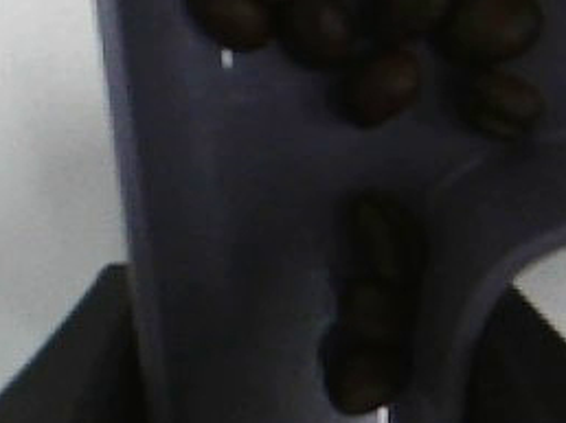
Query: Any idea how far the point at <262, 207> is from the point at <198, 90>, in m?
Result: 0.016 metres
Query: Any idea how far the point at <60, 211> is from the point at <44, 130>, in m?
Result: 0.011 metres
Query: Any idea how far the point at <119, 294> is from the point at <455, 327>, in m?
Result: 0.033 metres
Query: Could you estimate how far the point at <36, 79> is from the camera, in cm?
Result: 12.9 centimetres
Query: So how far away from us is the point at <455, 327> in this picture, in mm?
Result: 107 millimetres
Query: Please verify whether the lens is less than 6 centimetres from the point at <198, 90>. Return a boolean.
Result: false
